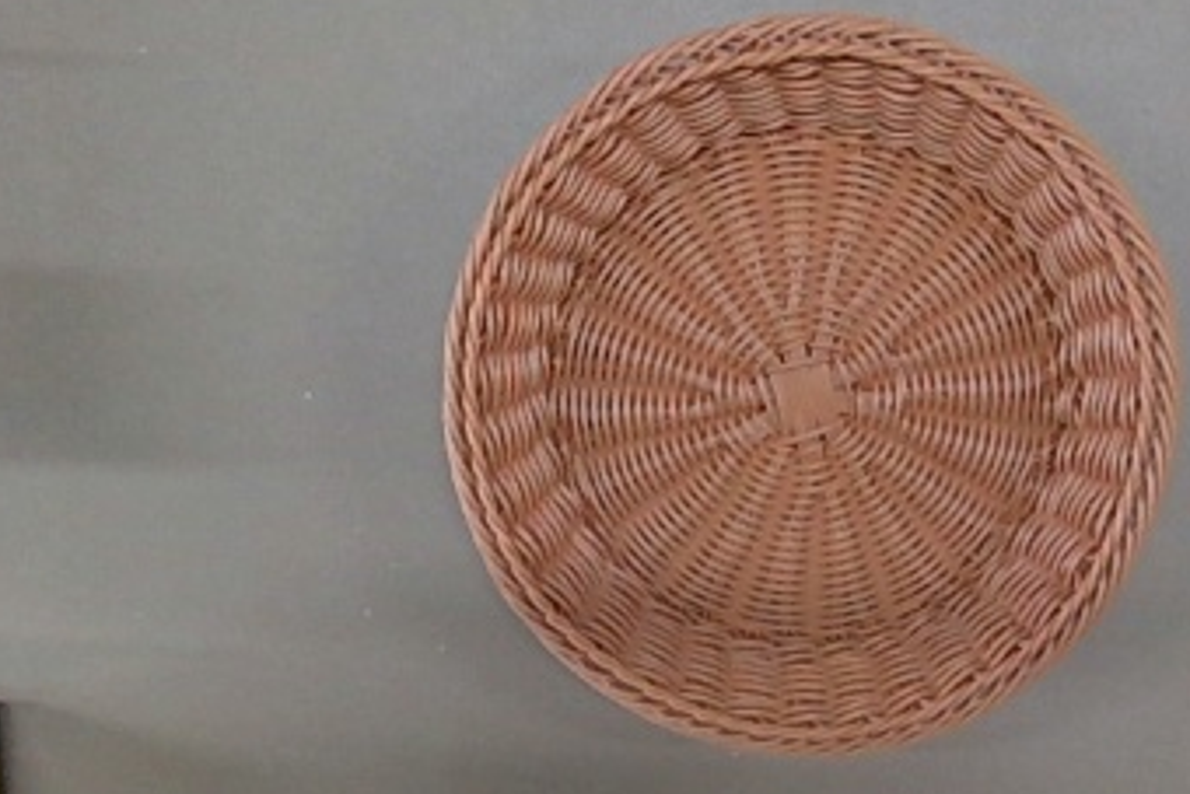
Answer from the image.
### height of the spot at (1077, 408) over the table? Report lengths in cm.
2.5 cm.

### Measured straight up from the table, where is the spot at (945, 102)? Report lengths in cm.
4.4 cm.

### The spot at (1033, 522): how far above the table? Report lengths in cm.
2.2 cm.

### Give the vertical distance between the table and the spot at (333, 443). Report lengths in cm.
0.0 cm.

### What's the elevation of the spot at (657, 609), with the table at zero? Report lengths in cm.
1.6 cm.

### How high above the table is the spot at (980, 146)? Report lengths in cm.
3.2 cm.

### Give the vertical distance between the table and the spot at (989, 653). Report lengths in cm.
4.2 cm.

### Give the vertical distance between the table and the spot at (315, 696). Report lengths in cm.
0.0 cm.

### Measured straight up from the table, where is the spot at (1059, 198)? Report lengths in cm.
4.3 cm.

